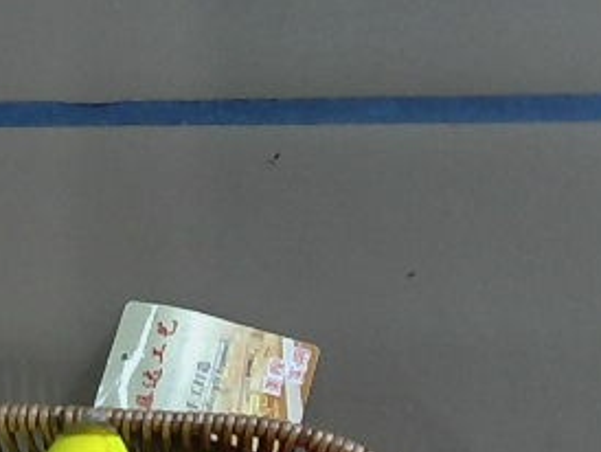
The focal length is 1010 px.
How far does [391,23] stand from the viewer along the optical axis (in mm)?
382

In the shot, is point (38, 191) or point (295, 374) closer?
point (295, 374)

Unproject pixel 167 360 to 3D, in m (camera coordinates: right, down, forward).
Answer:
(-0.046, 0.047, 0.350)

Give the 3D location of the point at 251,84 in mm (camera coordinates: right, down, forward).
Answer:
(-19, -52, 380)

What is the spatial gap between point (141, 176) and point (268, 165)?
0.05 m

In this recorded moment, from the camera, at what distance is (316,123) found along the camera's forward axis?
375mm

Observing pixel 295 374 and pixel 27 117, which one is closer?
pixel 295 374

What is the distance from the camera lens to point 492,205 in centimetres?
36.6

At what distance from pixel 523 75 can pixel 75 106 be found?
0.16 meters

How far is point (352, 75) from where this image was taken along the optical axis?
378mm

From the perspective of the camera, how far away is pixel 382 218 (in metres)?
0.37

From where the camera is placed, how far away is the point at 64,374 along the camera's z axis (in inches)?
14.21

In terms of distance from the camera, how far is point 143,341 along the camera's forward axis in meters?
0.35

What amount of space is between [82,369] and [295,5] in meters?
0.15

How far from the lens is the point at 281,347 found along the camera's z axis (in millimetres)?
356

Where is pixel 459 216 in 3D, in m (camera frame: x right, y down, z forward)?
(0.056, -0.003, 0.366)

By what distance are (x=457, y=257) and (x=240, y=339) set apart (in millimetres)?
81

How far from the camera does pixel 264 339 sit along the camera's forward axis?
0.36m

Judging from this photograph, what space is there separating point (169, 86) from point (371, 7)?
7.9 centimetres

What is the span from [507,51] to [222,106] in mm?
104
